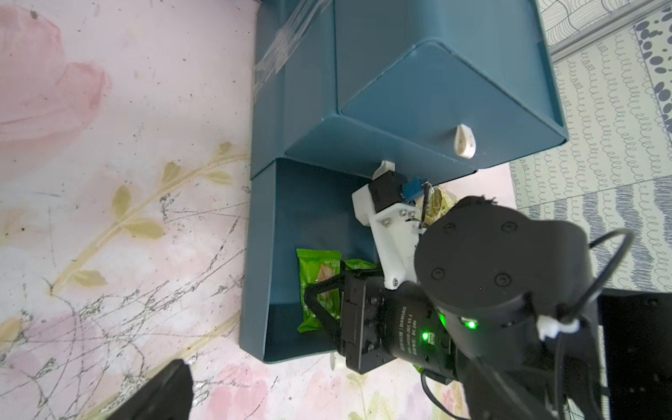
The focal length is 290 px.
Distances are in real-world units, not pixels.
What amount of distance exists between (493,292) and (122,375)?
0.259 m

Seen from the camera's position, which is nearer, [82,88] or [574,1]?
[82,88]

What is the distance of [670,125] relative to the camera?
58.3cm

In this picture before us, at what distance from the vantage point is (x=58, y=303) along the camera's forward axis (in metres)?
0.200

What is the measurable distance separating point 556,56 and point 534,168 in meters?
0.267

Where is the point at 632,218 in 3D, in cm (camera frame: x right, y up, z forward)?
(61.1, -1.7, 61.2)

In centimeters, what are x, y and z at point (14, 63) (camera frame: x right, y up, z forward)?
(-24.1, 10.3, 21.1)

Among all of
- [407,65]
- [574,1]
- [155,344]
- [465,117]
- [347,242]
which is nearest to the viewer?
[407,65]

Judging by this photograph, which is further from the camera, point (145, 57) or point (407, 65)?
point (145, 57)

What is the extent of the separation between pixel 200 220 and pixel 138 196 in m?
0.052

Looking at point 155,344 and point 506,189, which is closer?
point 155,344

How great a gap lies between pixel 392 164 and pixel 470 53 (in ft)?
0.407

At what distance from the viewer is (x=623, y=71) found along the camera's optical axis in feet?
2.133

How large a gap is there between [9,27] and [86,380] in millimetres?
253

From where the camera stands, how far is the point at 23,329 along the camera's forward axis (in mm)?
188

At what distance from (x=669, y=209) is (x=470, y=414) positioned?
0.764m

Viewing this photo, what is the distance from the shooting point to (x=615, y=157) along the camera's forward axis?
0.643 m

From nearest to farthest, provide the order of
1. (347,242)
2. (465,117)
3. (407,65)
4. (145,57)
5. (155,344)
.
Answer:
(407,65)
(465,117)
(155,344)
(145,57)
(347,242)

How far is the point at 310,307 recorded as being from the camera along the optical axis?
280mm

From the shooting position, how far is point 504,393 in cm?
7.9

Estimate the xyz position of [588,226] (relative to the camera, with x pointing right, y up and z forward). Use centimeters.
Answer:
(56.7, -3.6, 66.5)

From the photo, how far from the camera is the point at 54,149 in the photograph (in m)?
0.216

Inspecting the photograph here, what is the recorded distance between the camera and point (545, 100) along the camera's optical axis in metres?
0.231
